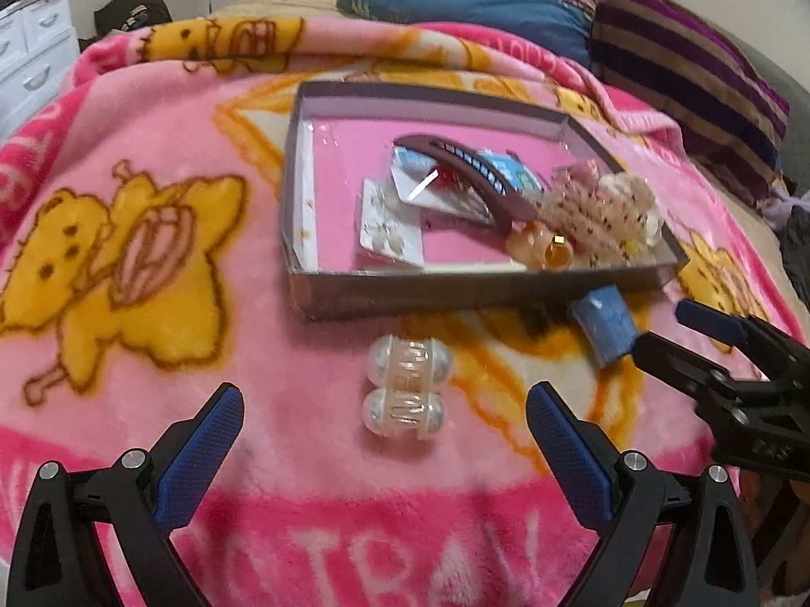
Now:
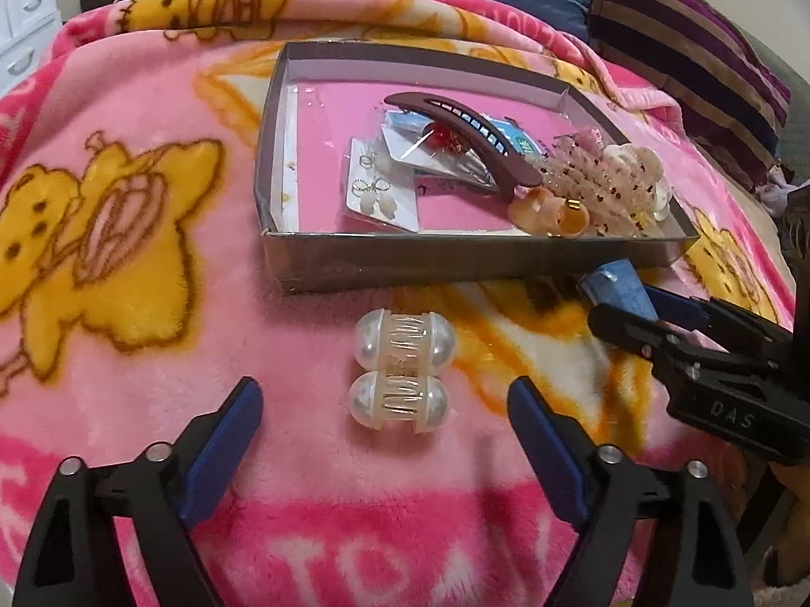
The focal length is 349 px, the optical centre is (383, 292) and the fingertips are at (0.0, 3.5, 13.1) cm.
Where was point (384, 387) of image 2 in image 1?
[392, 400]
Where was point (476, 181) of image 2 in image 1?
[476, 217]
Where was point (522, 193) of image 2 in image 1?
[519, 227]
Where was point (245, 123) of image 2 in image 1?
[266, 161]
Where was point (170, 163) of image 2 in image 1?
[197, 197]
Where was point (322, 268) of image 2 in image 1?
[340, 300]
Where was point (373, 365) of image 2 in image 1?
[383, 383]
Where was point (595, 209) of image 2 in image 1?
[586, 240]
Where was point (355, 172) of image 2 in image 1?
[367, 212]
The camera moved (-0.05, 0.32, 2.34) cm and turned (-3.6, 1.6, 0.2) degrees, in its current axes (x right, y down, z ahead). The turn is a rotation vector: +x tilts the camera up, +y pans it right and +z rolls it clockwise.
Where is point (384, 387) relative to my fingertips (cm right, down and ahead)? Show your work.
Same point in image 1: (392, 400)
Lens distortion: too large to triangulate
Depth ≈ 11.0 cm
Right of the camera = (x - centre x) × depth / focal length = (384 - 383) × 11.0 / 349 = 0.0 cm
Down from the camera = (y - centre y) × depth / focal length = (387 - 292) × 11.0 / 349 = 3.0 cm
From the fingertips = (right, down, depth) - fingertips = (0.0, 3.0, 11.0) - (0.0, 3.5, 13.1) = (0.0, -0.5, -2.1) cm
Would closing now pinch that exact spot? yes
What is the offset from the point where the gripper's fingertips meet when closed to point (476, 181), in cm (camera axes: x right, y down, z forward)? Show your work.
Same point in image 1: (476, 217)
Lens distortion: too large to triangulate
Depth ≈ 19.6 cm
Right of the camera ≈ 5.6 cm
Down from the camera ≈ -6.6 cm
From the fingertips = (right, down, depth) - fingertips = (5.6, -6.6, 19.6) - (0.0, 3.5, 13.1) = (5.6, -10.1, 6.5) cm
Would closing now pinch that exact spot? no
